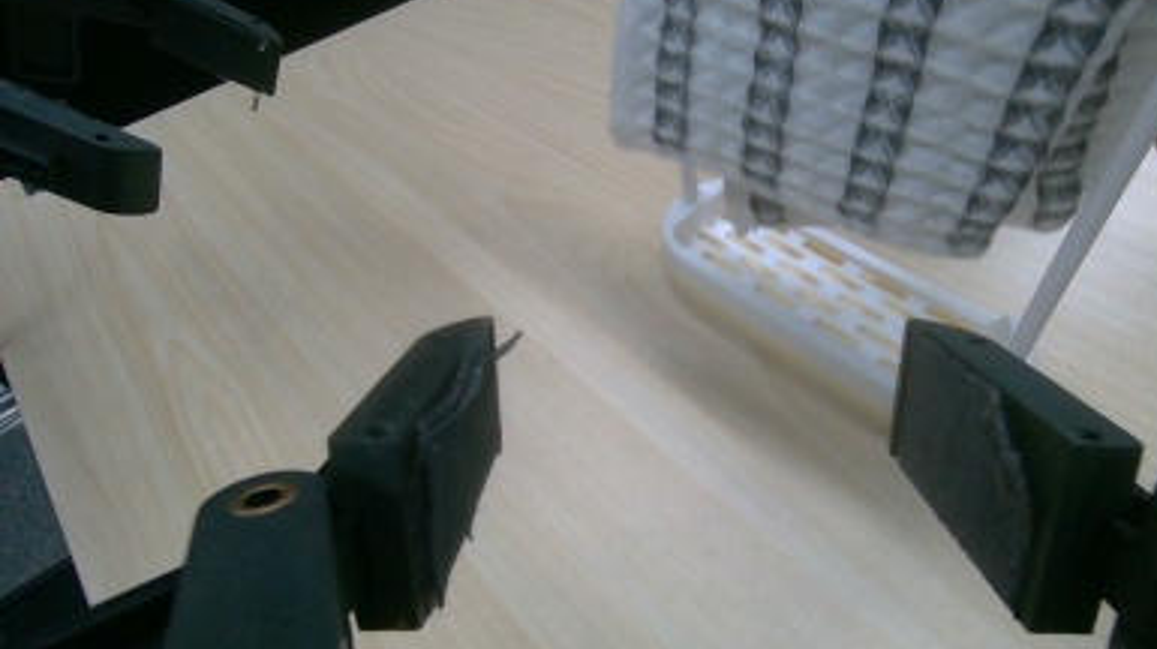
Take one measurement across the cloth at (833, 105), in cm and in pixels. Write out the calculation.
True size ≈ 14.8 cm
Edges: (614, 105), (1104, 105)
Apparent size = 1104 - 614 = 490 px
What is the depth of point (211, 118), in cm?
45.3
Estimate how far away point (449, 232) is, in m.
0.35
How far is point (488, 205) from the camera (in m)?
0.36
